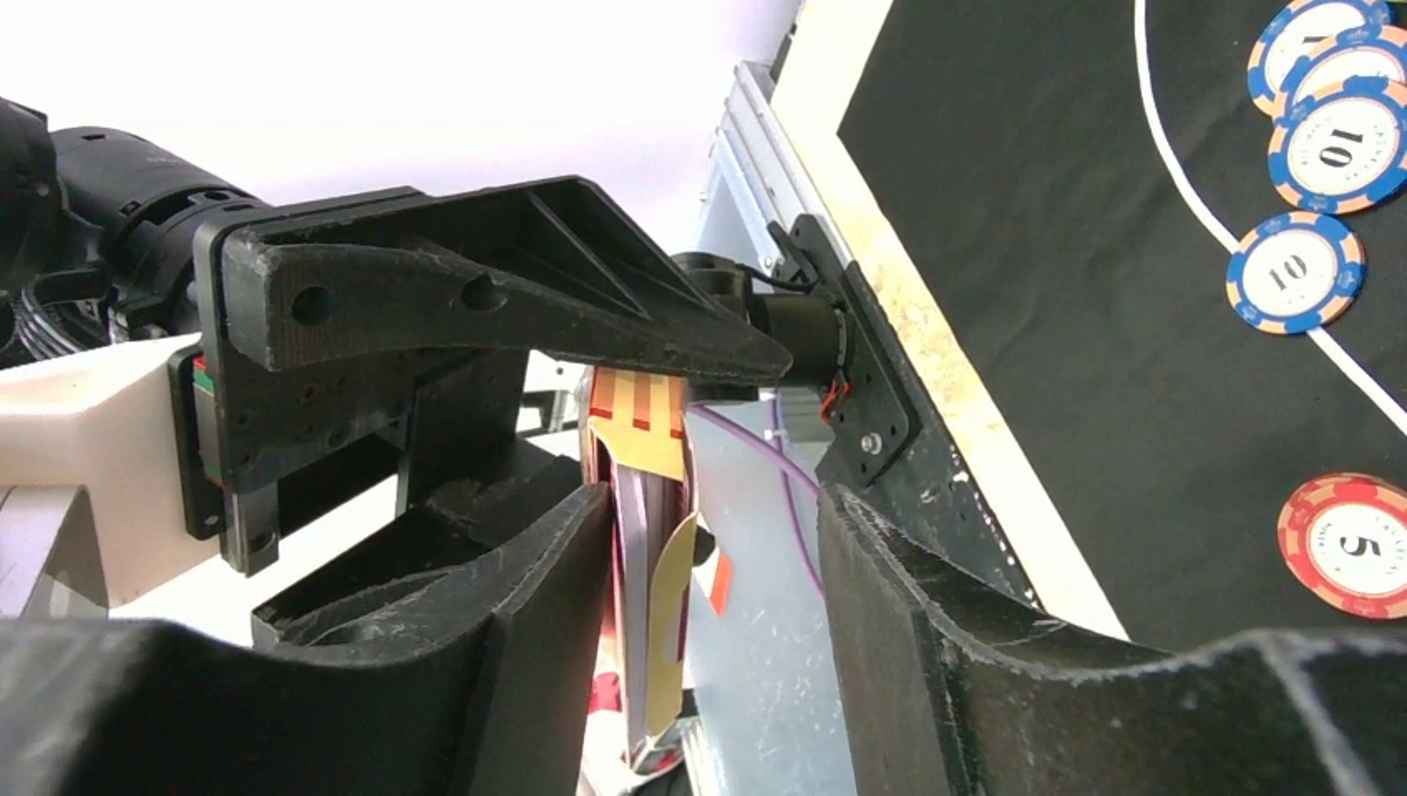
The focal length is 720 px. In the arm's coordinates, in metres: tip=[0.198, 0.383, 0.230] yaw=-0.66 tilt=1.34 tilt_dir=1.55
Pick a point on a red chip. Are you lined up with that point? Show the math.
Red chip: at (1346, 513)
Going straight down, the gripper lands at: (707, 535)
Offset right in the picture ≈ 0.009 m
Offset up in the picture ≈ 0.000 m
Picture right, in the arm's axes = (cos(yaw), sin(yaw)) = (cos(-0.66), sin(-0.66)) = (0.790, -0.613)
Picture up, in the arm's axes = (-sin(yaw), cos(yaw)) = (0.613, 0.790)
Move = offset right × picture right + offset up × picture up = 0.009 × (0.790, -0.613) + 0.000 × (0.613, 0.790) = (0.007, -0.006) m
Goal = tip + move = (0.198, 0.383) + (0.007, -0.006) = (0.205, 0.377) m
Distance to move = √(0.007² + (-0.006)²) = 0.009 m
Lined up (within 0.02 m)? 0.009 < 0.02, so yes
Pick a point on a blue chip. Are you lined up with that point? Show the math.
Blue chip: at (1273, 57)
Going straight down, the gripper lands at: (707, 535)
Offset right in the picture ≈ -0.002 m
Offset up in the picture ≈ 0.151 m
Picture right, in the arm's axes = (cos(yaw), sin(yaw)) = (cos(-0.66), sin(-0.66)) = (0.790, -0.613)
Picture up, in the arm's axes = (-sin(yaw), cos(yaw)) = (0.613, 0.790)
Move = offset right × picture right + offset up × picture up = -0.002 × (0.790, -0.613) + 0.151 × (0.613, 0.790) = (0.091, 0.121) m
Goal = tip + move = (0.198, 0.383) + (0.091, 0.121) = (0.289, 0.504) m
Distance to move = √(0.091² + 0.121²) = 0.151 m
Lined up (within 0.02 m)? 0.151 ≥ 0.02, so no
